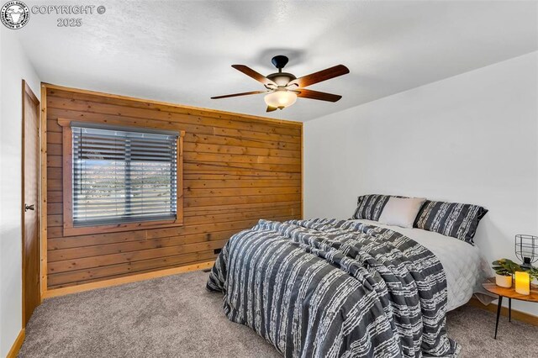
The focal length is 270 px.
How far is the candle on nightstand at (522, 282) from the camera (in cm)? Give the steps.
Edges: (522, 271), (523, 295)
Real size: about 19.0 cm
Apparent size = sqrt((523 - 522)^2 + (295 - 271)^2) = 24 px
Depth = focal length * real size / apparent size = 270 * 19.0 / 24 = 213.8 cm
